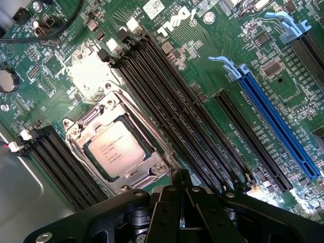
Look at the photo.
Query: How far apart are the spot at pixel column 12, row 79 and the dark metal-framed socket near column 75, row 133 in real space, point to point? Measure in centimeters. Leave out the unit.
Result: 7.7
Query: Find the real distance, not the image one, between the small flat silver-grey square cpu near column 114, row 151 and the spot at pixel column 91, row 209. Measure in centimeters. Leave out the unit.
Result: 8.2
Query: Give me the range from the camera to the small flat silver-grey square cpu near column 114, row 151. Measure in centimeters. Leave out the unit.
Result: 17.1
Query: What distance is the spot at pixel column 91, row 209 from the camera at? Measure in centimeters. Leave out the unit.
Result: 9.1
